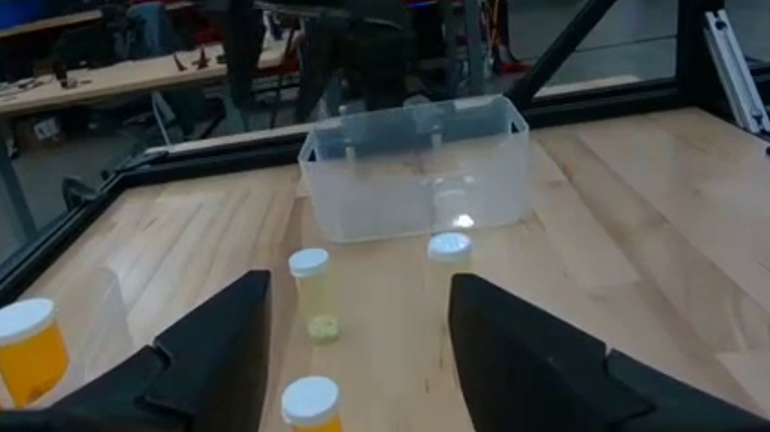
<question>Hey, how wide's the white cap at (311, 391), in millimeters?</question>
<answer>26 millimeters wide.</answer>
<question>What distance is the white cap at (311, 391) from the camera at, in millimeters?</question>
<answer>The camera is 269 millimeters from the white cap at (311, 391).</answer>
